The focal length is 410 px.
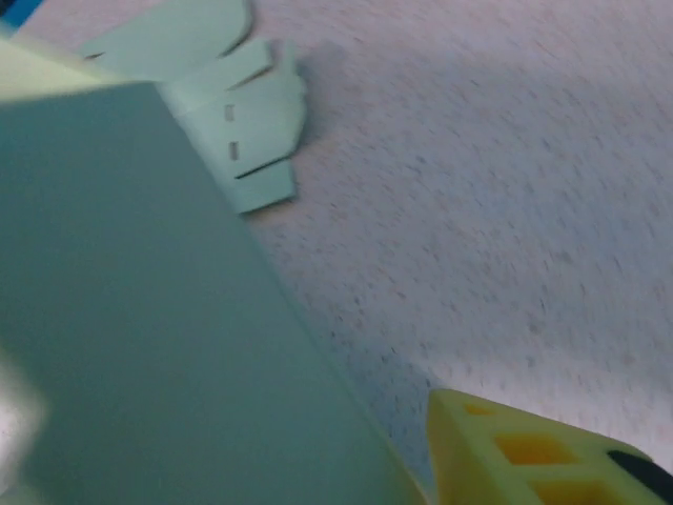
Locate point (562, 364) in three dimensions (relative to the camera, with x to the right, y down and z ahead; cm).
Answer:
(11.5, 5.5, 20.9)

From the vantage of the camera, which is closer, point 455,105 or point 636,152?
point 636,152

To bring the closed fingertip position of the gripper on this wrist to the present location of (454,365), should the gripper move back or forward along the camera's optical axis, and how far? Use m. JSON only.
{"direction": "forward", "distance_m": 0.132}

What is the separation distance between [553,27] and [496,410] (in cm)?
30.5

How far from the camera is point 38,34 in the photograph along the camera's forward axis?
0.53 m

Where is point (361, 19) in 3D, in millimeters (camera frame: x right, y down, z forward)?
(20, -203, 349)

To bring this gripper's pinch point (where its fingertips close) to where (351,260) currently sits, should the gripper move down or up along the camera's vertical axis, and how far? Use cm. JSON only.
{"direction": "up", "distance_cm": 3.2}

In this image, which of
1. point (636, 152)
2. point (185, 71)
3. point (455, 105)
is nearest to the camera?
point (636, 152)

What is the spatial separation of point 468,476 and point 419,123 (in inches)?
10.15

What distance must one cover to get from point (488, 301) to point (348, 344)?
8.5 cm

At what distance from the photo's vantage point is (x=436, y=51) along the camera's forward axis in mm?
310

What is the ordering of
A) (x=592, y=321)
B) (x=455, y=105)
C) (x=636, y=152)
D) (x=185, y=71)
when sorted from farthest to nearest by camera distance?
(x=185, y=71) → (x=455, y=105) → (x=636, y=152) → (x=592, y=321)

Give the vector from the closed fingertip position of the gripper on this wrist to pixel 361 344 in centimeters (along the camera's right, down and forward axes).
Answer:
(1.2, 1.8, 15.3)

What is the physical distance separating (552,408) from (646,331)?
60 millimetres

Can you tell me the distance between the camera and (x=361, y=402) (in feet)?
0.76

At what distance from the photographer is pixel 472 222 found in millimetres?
252

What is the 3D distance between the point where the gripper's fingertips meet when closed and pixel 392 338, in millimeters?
152

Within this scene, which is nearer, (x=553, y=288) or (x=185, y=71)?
(x=553, y=288)

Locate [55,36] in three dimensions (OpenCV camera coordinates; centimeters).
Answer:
(-35.4, -27.6, 50.9)

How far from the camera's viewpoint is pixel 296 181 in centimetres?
30.6

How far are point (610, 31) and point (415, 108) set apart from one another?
0.14m

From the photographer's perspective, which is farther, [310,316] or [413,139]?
[413,139]

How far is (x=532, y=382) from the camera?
0.690 ft

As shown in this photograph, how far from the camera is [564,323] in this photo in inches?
8.49

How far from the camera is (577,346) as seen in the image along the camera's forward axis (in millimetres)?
210

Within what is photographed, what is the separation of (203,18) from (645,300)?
17.72 inches

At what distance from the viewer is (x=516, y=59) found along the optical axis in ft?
0.94
